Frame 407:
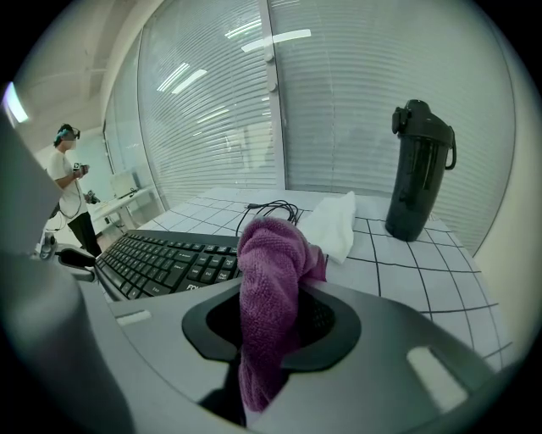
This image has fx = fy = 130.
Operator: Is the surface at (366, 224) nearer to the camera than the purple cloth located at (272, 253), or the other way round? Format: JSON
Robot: {"result": "purple cloth located at (272, 253)"}
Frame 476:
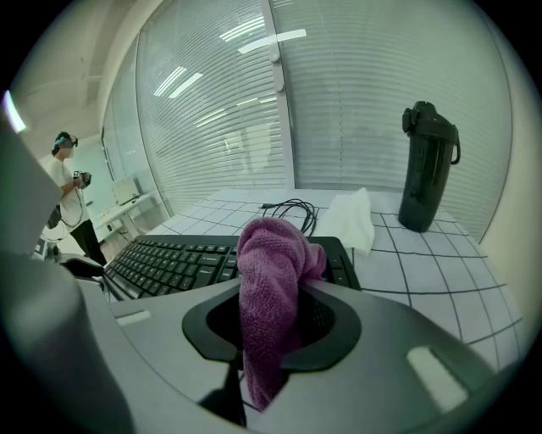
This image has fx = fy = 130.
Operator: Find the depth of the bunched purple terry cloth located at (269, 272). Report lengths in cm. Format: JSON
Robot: {"result_cm": 6.7}
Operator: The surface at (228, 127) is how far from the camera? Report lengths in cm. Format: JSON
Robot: {"result_cm": 44.0}
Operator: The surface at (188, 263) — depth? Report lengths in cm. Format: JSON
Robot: {"result_cm": 15.0}
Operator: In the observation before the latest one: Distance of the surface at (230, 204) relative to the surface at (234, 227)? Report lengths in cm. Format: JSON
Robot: {"result_cm": 13.8}
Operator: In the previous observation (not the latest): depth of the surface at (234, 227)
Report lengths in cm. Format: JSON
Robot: {"result_cm": 25.2}
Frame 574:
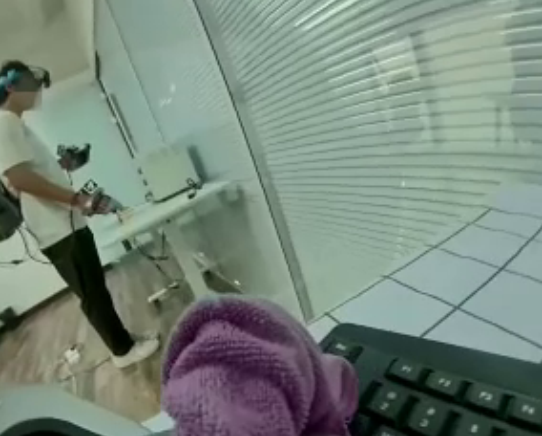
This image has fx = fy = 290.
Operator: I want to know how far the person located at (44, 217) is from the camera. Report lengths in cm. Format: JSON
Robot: {"result_cm": 112.0}
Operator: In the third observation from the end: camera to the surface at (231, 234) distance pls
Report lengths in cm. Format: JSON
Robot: {"result_cm": 23.1}
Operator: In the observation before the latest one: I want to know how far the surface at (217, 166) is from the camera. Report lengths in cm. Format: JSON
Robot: {"result_cm": 55.0}
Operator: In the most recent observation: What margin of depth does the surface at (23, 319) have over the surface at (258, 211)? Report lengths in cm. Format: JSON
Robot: {"result_cm": 188.2}
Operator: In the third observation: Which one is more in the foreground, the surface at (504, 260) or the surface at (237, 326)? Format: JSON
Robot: {"result": "surface at (237, 326)"}
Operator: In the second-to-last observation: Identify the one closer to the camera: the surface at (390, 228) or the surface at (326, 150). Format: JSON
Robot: {"result": "surface at (390, 228)"}
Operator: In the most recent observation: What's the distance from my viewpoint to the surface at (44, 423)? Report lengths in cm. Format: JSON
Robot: {"result_cm": 8.1}
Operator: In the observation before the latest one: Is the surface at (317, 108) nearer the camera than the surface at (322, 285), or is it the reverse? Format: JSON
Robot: {"result": "surface at (322, 285)"}
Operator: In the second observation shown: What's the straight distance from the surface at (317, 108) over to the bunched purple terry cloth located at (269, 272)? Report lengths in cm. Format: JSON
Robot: {"result_cm": 45.8}
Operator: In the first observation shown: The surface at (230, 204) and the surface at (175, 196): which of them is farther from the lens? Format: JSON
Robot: {"result": "surface at (175, 196)"}
